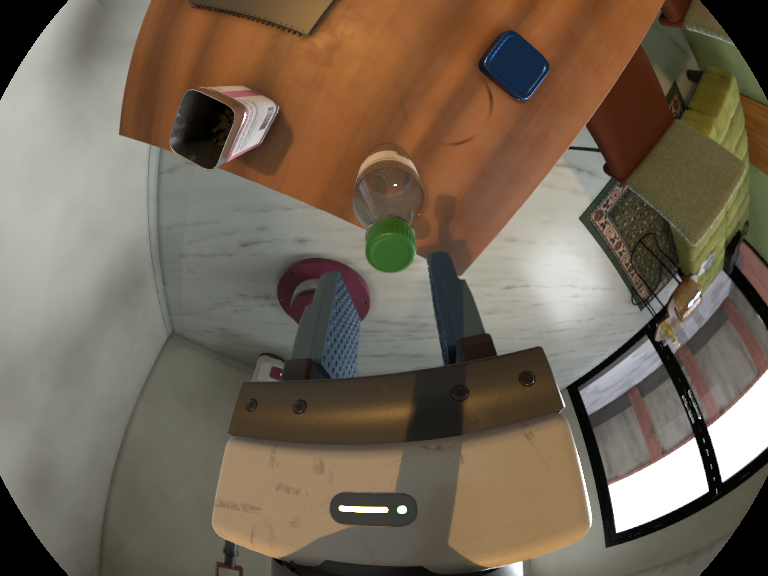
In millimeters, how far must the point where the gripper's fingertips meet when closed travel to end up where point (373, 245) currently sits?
32

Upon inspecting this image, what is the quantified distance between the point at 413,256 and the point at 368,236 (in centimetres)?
3.0

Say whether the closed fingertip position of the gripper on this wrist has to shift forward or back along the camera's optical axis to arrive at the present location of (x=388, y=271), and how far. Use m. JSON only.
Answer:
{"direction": "forward", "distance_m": 0.029}

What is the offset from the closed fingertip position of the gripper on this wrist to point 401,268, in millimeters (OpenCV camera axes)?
(8, -13, 28)

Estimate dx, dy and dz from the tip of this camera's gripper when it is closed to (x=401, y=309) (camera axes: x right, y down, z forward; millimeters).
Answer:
(104, 131, 1446)

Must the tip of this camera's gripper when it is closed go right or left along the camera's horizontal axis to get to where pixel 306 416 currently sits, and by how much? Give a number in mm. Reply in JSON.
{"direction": "left", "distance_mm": 24}

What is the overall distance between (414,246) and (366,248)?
0.093ft

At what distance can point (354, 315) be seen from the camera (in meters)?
0.135

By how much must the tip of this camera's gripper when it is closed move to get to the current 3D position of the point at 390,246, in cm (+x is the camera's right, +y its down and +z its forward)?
(0.1, -2.5, 1.8)

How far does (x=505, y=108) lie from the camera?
9.92 inches

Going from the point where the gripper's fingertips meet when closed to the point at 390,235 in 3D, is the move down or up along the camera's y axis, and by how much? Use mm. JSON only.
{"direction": "up", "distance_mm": 31}

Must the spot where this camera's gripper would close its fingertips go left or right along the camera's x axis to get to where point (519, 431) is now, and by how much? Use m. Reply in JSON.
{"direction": "right", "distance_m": 0.027}

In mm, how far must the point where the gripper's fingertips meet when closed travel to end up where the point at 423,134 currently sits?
255

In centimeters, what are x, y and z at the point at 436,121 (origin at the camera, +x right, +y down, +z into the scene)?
(6.6, -21.0, 27.3)

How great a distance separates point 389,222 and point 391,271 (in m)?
0.031

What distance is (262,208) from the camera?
3.669 ft

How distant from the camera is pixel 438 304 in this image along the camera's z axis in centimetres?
9.3

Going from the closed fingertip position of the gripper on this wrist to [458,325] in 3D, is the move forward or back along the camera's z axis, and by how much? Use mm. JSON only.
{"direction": "back", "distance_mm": 51}

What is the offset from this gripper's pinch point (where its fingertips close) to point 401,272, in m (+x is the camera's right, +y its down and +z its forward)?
(0.091, -0.085, 1.255)

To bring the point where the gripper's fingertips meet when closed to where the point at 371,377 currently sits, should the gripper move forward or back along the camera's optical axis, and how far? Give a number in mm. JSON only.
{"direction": "back", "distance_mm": 64}
